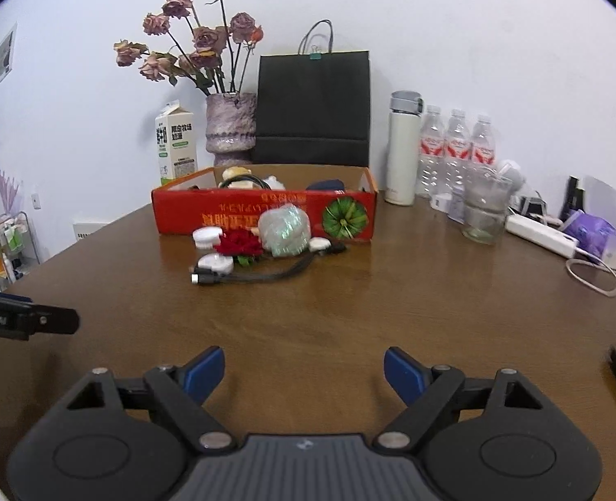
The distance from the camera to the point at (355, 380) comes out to 19.1 centimeters.
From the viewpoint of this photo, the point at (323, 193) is 38.2 centimeters away.
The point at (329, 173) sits 59.3 centimeters from the camera.
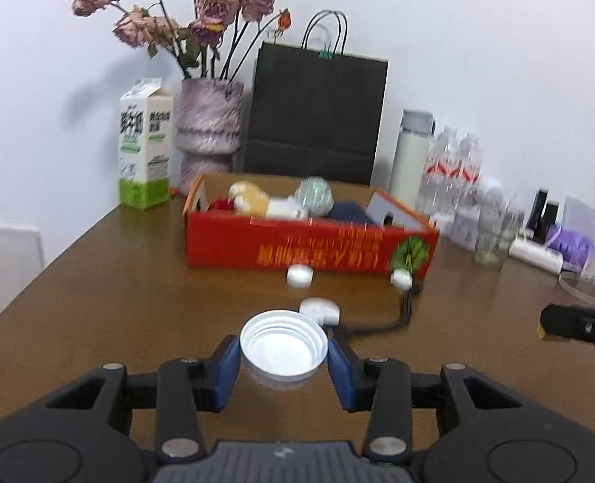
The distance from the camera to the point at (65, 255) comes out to 39.6 centimeters.
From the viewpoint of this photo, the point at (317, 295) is 39.8 centimeters away.
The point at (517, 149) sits 81.1 centimeters from the camera.
